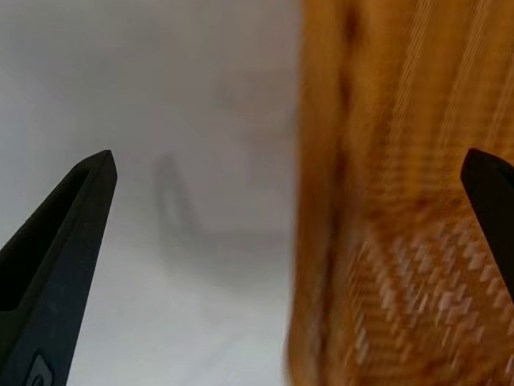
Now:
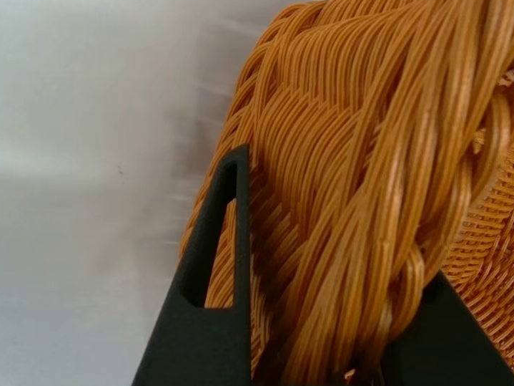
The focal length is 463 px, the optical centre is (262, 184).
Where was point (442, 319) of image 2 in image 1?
on the gripper
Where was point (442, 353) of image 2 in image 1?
on the gripper
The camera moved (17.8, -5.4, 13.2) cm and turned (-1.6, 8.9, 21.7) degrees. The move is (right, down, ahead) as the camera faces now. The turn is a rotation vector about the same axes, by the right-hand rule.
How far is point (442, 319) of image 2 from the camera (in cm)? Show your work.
Match in image 1: it moves with the camera, so can't triangulate
Depth by eye ≈ 7.5 cm
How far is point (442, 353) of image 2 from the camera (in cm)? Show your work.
Match in image 1: it moves with the camera, so can't triangulate
Depth by eye ≈ 7.0 cm
